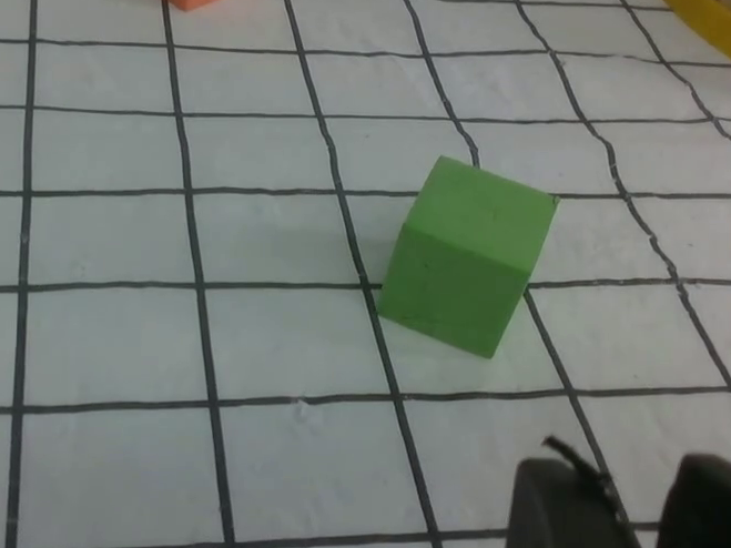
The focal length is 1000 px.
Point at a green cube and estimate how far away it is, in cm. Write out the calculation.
Pixel: (478, 219)
Edges: (433, 336), (496, 176)
Span in pixels = sqrt((496 - 433)^2 + (336 - 176)^2) = 172 px
Real span: about 4.6 cm
Depth = focal length * real span / span in pixels = 1000 * 4.6 / 172 = 26.7 cm
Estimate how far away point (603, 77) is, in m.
0.369
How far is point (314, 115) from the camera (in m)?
0.333
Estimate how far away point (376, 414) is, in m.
0.251
